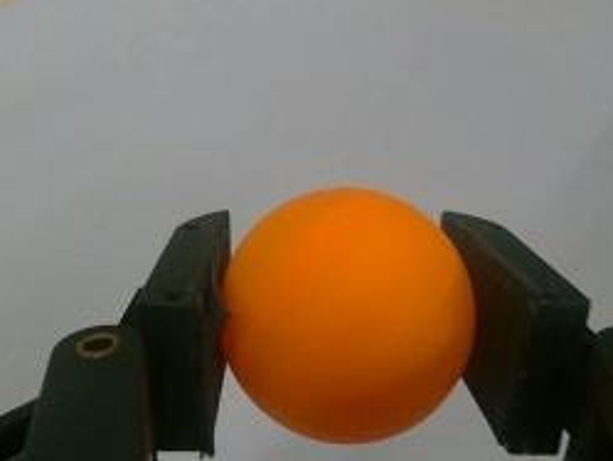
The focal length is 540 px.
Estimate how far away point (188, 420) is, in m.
0.081
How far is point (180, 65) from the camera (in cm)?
27.9
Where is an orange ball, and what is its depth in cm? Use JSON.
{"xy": [348, 292], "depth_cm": 8.0}
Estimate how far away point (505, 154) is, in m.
0.290
